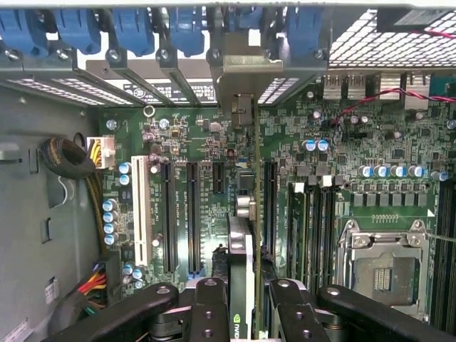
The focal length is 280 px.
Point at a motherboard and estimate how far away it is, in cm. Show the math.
Position in the image: (347, 206)
Edge pixels: (103, 186), (438, 211)
Span in pixels = sqrt((438 - 103)^2 + (211 - 186)^2) = 336 px
Physical span: about 27.5 cm
Depth = focal length * physical span / span in pixels = 280 * 27.5 / 336 = 22.9 cm
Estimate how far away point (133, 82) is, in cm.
13.8
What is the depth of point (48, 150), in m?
0.159
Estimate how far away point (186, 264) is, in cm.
23.2
